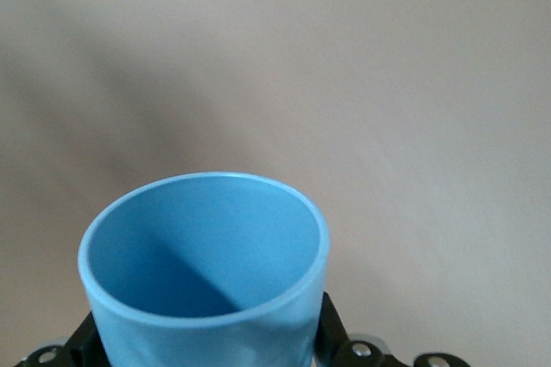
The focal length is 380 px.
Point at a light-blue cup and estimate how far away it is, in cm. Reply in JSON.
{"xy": [203, 266], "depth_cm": 16.9}
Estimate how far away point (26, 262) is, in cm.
39.7
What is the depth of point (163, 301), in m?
0.16
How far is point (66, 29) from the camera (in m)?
0.36
